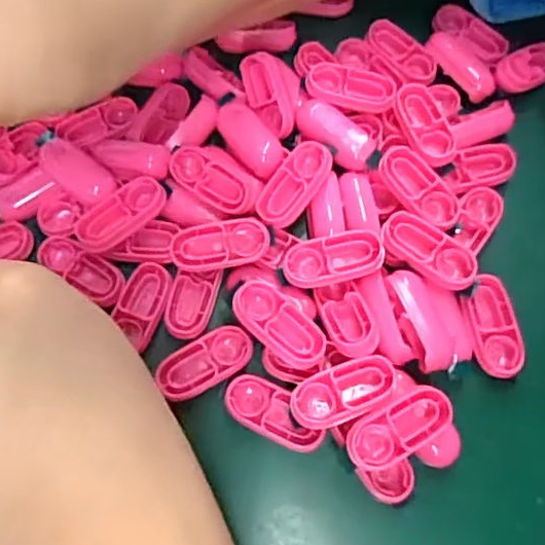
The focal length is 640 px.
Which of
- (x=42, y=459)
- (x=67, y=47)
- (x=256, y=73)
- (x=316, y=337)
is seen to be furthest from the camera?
(x=256, y=73)

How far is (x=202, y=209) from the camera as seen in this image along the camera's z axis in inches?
9.31

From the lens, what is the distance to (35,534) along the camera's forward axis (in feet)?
0.485

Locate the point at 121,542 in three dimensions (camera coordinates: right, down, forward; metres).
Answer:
(-0.032, 0.056, 0.145)

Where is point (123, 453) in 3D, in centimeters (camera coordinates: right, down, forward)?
(-3.3, 3.9, 14.8)

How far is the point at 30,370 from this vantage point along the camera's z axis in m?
0.144

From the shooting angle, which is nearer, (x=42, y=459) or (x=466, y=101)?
(x=42, y=459)

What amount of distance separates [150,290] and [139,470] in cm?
9.0

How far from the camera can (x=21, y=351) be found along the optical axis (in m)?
0.146

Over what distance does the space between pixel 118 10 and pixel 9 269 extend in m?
0.078

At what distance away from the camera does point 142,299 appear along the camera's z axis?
22.8 cm

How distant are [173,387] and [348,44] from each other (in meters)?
0.153

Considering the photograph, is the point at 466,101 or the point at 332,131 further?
the point at 466,101

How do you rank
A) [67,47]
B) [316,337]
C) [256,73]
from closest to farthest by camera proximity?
[67,47], [316,337], [256,73]

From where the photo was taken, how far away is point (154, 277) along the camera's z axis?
0.230 m

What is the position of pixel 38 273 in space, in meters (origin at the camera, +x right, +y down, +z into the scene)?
(-0.060, 0.000, 0.164)

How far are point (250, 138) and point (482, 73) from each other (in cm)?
9.9

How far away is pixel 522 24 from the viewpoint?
0.901 feet

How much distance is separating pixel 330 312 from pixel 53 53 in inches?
4.73

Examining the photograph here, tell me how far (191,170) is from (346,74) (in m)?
0.071

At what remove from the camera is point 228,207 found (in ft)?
0.750

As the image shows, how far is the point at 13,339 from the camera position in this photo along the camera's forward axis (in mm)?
146
